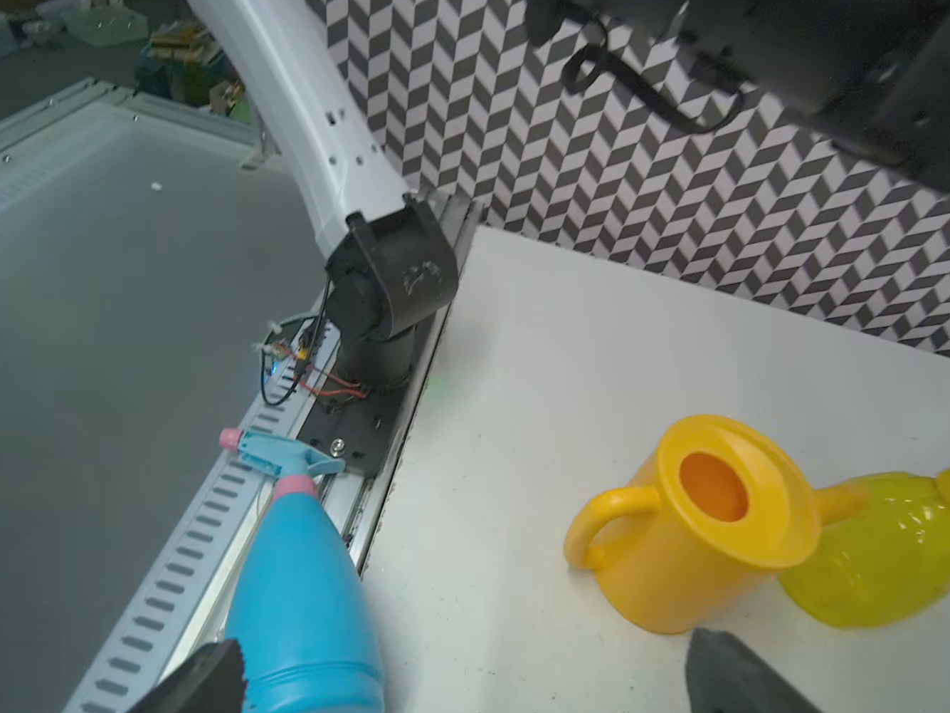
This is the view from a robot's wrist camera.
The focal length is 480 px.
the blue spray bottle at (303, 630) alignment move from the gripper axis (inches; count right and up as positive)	-2.6, -5.0
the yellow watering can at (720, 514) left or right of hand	right
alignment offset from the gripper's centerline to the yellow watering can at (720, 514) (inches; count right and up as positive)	7.0, -4.5
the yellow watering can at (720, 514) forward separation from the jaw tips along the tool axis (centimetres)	16.9
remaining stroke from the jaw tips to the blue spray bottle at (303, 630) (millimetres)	101
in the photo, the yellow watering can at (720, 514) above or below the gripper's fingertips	above
